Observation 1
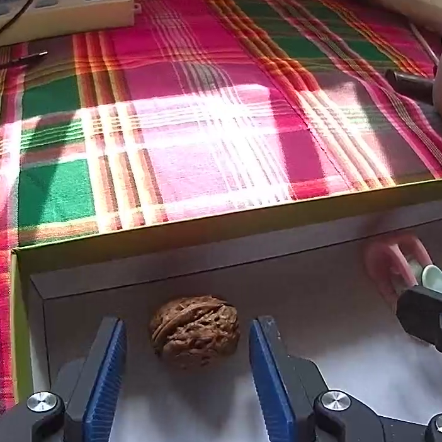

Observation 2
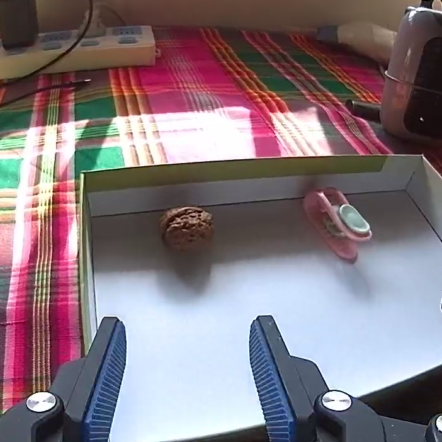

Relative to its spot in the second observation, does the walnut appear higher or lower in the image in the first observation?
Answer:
lower
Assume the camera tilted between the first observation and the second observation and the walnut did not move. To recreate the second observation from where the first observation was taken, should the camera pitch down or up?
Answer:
down
